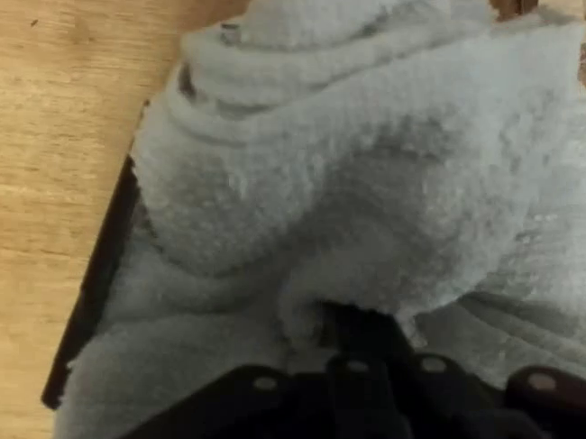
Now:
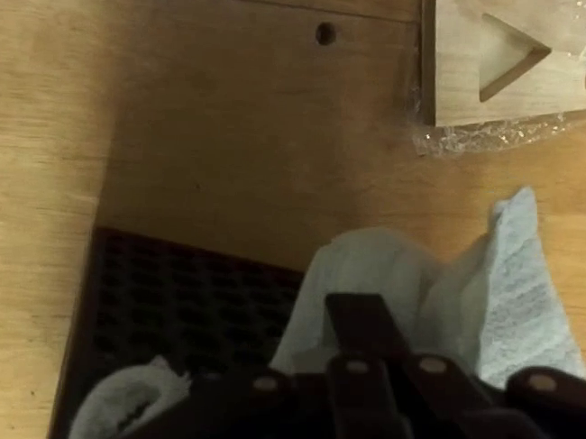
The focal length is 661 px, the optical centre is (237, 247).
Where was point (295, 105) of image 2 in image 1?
hidden
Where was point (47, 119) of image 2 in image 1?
[151, 42]
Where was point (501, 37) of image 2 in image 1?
out of view
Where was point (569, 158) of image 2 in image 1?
out of view
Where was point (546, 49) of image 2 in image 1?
out of view
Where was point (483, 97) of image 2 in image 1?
out of view
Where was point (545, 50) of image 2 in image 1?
out of view
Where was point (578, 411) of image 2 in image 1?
on the gripper
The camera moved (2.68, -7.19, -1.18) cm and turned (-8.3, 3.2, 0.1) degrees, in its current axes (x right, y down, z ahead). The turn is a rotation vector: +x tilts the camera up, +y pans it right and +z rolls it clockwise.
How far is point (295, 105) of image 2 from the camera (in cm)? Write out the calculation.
In image 1: hidden, so can't triangulate
Estimated depth ≈ 28.4 cm
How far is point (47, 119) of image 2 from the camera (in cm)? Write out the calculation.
In image 1: (151, 42)
Lens distortion: small
Without the rotation = (151, 42) rotated by (8.3, -3.2, -0.1) degrees = (106, -71)
Shift in y = -71 - 119 = -190 px
Pixels from centre = -71 - 247 = -318 px
Depth = (focal length · move down - pixels from centre · move ahead) / shift = (661 · (-7.19) - (-318) · (-1.18)) / (-190) = (-4752.59 - 375.24) / (-190) = -5127.83 / (-190) = 27.0 cm
